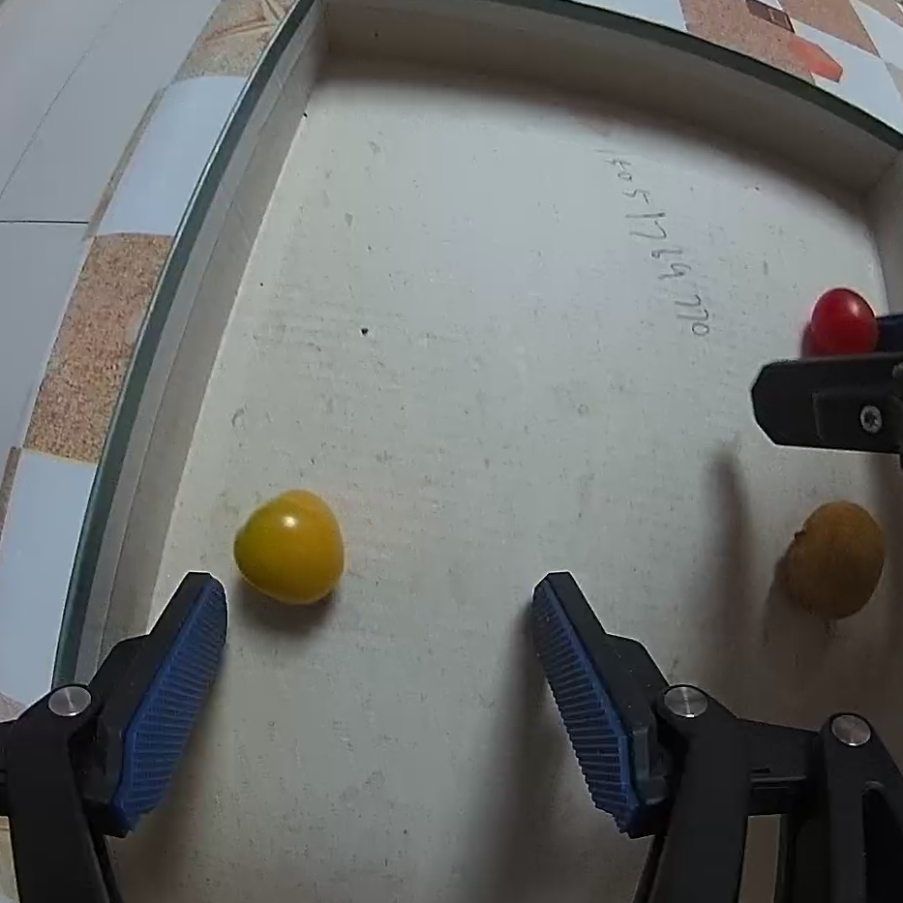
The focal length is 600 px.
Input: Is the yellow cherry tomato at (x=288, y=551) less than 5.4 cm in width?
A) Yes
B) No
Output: A) Yes
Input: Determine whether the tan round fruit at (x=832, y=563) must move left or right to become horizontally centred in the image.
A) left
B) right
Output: A) left
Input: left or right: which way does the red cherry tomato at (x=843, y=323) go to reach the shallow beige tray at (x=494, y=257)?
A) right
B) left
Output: B) left
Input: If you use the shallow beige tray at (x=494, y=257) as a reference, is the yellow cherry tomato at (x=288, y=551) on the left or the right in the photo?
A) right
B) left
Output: B) left
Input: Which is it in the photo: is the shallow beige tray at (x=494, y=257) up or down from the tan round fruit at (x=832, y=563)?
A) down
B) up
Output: B) up
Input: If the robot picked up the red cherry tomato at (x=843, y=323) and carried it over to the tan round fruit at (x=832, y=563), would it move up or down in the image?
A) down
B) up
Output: A) down
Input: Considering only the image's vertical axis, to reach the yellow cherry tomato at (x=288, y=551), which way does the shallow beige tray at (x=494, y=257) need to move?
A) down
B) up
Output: A) down
